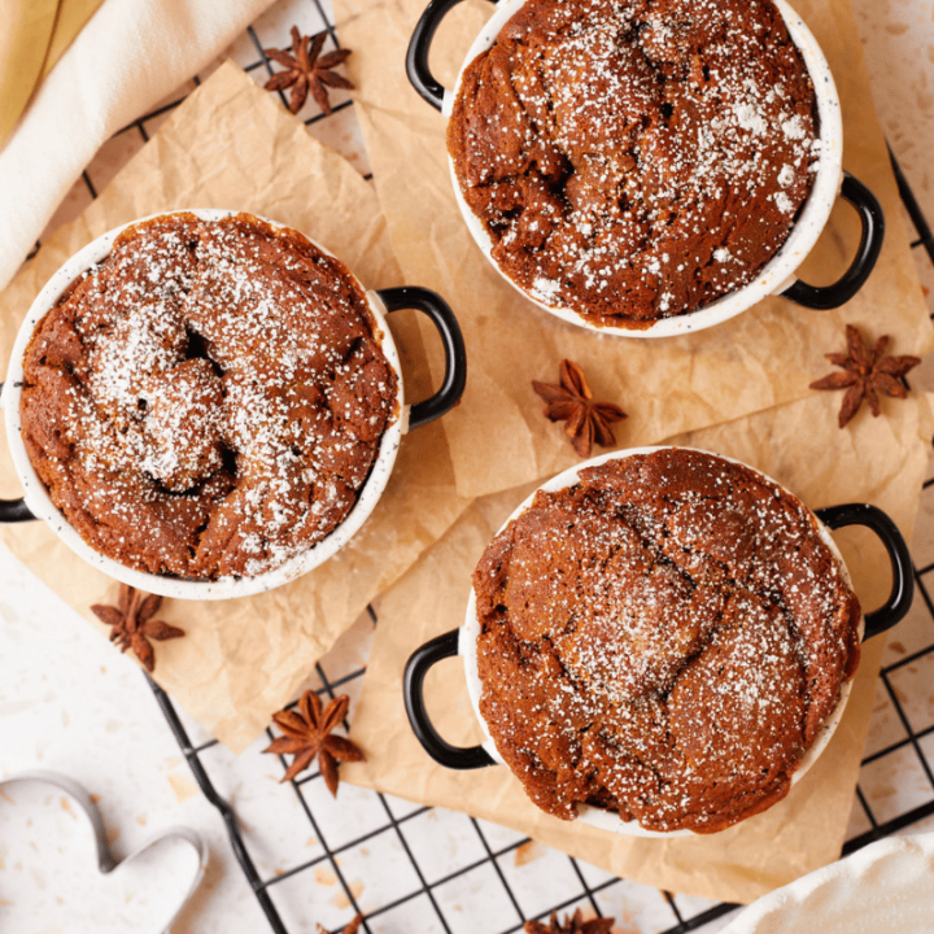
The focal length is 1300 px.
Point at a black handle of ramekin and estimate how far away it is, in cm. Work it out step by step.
Position in the image: (448, 341)
Edges: (415, 286), (448, 410)
Apparent span = sqrt((448 - 415)^2 + (410 - 286)^2) = 128 px
Real span ≈ 3.3 cm
Distance = focal length * real span / apparent span = 1300 * 3.3 / 128 = 33.5 cm
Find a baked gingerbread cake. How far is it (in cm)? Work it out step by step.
Position in the image: (663, 641)
Edges: (505, 758), (816, 524)
Apparent span = sqrt((816 - 505)^2 + (758 - 524)^2) = 389 px
Real span ≈ 9.6 cm
Distance = focal length * real span / apparent span = 1300 * 9.6 / 389 = 32.1 cm
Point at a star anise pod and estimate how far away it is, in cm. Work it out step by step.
Position in the image: (865, 375)
Edges: (811, 388), (916, 357)
Apparent span = sqrt((916 - 811)^2 + (388 - 357)^2) = 109 px
Real span ≈ 3.0 cm
Distance = focal length * real span / apparent span = 1300 * 3.0 / 109 = 35.8 cm
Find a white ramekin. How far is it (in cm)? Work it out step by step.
Position in the image: (478, 688)
Edges: (470, 594), (832, 734)
Apparent span = sqrt((832 - 470)^2 + (734 - 594)^2) = 388 px
Real span ≈ 9.7 cm
Distance = focal length * real span / apparent span = 1300 * 9.7 / 388 = 32.5 cm
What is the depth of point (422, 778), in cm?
36.3
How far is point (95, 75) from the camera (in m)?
0.351
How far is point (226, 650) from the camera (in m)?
0.364
